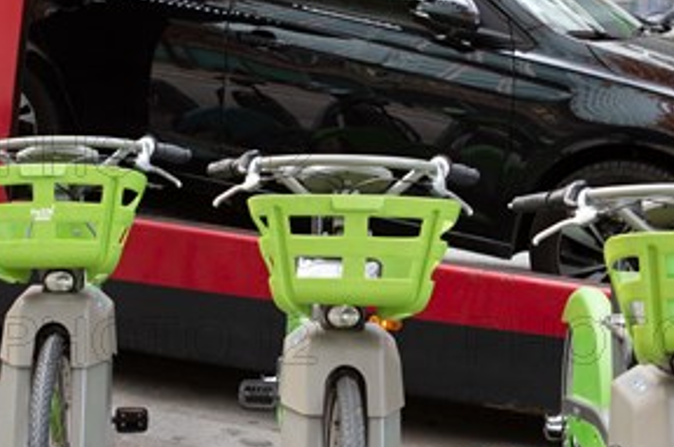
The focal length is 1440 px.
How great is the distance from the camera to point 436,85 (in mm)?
5873

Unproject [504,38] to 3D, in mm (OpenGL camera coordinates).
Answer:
(667, 740, -5807)

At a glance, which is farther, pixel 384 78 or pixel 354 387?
pixel 384 78

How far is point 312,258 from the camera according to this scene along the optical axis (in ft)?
10.7

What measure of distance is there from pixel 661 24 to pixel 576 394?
9.43 feet

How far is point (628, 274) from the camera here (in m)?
3.28

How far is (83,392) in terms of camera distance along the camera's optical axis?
12.0 feet

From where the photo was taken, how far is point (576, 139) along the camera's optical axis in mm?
5672

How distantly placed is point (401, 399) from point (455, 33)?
2.73m

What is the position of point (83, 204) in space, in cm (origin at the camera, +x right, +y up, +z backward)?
(-65, 5, -364)

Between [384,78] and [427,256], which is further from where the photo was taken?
[384,78]

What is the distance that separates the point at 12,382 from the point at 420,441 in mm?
2332

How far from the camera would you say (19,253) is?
3580mm

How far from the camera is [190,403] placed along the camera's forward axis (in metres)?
5.95

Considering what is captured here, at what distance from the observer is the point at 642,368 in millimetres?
3256

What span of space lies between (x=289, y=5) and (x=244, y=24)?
208 mm

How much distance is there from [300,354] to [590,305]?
119 cm

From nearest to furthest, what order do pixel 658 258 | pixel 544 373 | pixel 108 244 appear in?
1. pixel 658 258
2. pixel 108 244
3. pixel 544 373

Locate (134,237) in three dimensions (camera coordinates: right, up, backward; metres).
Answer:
(-0.79, -0.05, -5.54)

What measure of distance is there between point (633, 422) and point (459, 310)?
1.99m

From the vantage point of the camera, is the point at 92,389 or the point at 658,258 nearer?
the point at 658,258

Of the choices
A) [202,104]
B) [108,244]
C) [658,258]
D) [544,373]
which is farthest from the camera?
[202,104]

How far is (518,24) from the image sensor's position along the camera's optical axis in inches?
229
